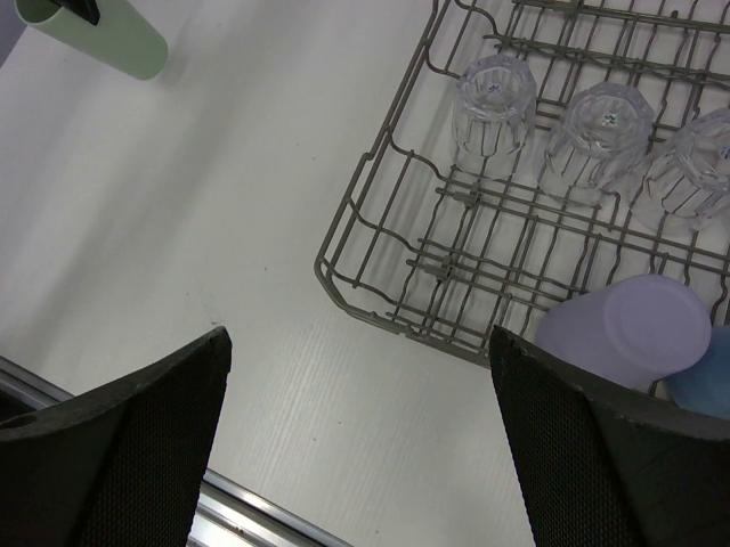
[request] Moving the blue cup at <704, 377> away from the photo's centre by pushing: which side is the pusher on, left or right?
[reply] Left
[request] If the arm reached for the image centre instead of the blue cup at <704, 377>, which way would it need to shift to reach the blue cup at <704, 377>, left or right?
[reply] Right
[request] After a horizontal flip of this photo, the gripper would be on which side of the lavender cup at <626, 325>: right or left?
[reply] Right
